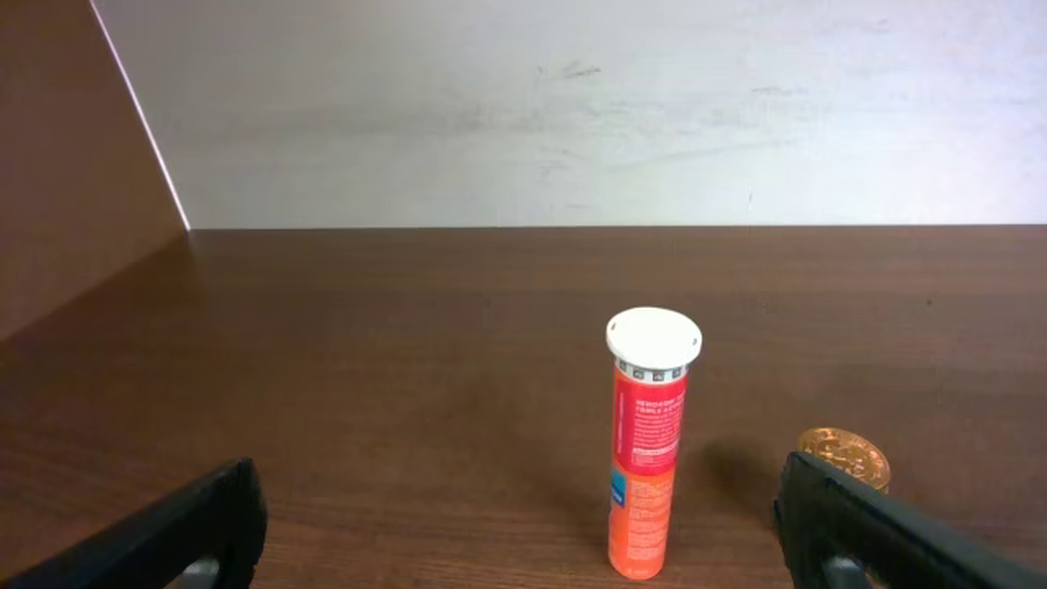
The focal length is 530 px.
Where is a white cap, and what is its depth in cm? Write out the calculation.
Position in the image: (651, 334)
Edges: (607, 338), (700, 338)
Size in the image = 700 - 607 = 93 px
Actual size ≈ 3.2 cm
Distance from the camera = focal length × actual size / size in the image = 530 × 3.2 / 93 = 18.2 cm
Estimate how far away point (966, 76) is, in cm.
49.7
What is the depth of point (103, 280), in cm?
59.1
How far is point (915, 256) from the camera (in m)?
0.52
